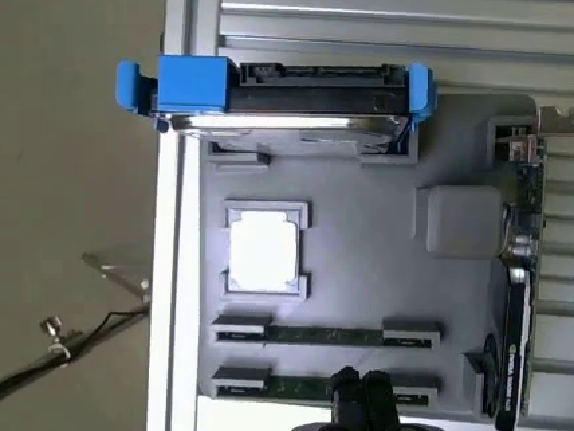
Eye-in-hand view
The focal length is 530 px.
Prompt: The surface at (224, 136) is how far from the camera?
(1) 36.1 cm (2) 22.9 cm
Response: 2

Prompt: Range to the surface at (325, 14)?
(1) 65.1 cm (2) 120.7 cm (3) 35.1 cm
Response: 3

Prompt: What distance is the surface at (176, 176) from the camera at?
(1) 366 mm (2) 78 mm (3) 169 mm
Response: 1

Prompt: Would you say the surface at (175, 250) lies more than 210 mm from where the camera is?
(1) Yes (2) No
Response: 1

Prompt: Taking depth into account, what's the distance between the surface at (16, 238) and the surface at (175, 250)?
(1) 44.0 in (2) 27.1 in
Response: 1

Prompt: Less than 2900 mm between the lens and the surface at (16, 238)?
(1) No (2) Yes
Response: 2

